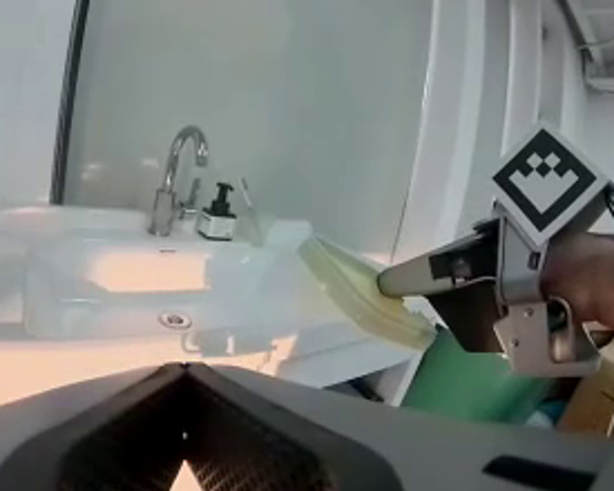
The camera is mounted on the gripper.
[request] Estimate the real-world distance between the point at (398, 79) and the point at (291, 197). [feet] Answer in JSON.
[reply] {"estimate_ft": 2.6}
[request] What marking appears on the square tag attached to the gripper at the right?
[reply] The tag bears a black and white pattern of a thick square border around a blocky, pixel-like shape.
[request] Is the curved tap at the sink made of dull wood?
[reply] No, it is shiny metal.
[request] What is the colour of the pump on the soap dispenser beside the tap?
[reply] The pump on the soap dispenser is black.
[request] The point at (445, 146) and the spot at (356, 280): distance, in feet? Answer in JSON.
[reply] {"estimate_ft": 5.2}
